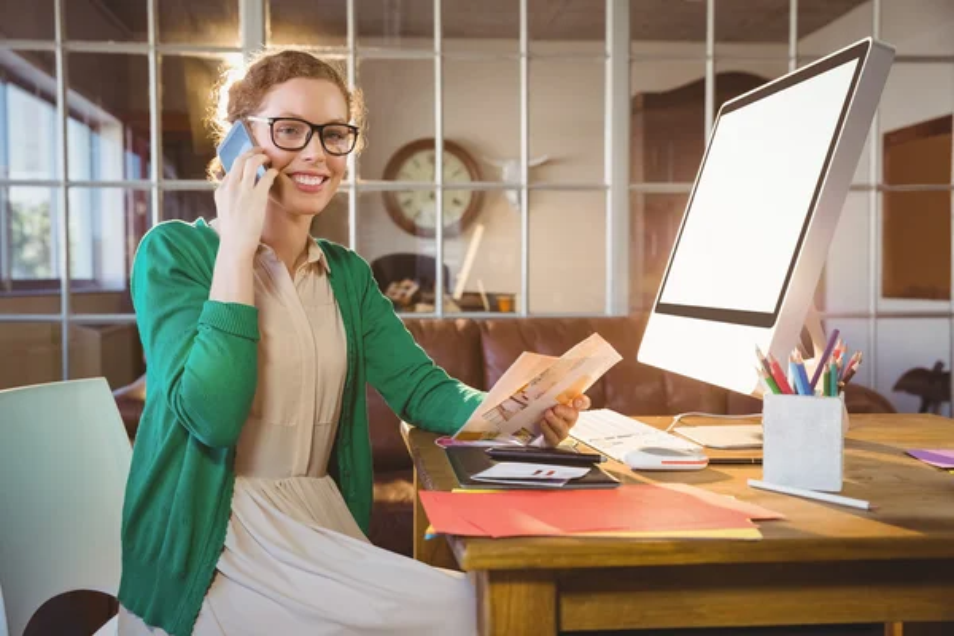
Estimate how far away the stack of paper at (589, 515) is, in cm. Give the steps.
Edges: (423, 510), (744, 512)
Physical size ≈ 32.9 cm
Size in the image = √((744 − 423)² + (512 − 510)²) = 321 px
Focal length ≈ 900 px
Distance = focal length × physical size ÷ size in the image = 900 × 32.9 ÷ 321 = 92.2 cm
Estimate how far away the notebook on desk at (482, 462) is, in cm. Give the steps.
Edges: (452, 471), (617, 478)
Physical size ≈ 20.7 cm
Size in the image = √((617 − 452)² + (478 − 471)²) = 165 px
Distance = focal length × physical size ÷ size in the image = 900 × 20.7 ÷ 165 = 112.9 cm
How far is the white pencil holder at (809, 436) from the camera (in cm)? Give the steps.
Edges: (805, 395), (805, 489)
Physical size ≈ 10.9 cm
Size in the image = 489 − 395 = 94 px
Distance = focal length × physical size ÷ size in the image = 900 × 10.9 ÷ 94 = 104.4 cm
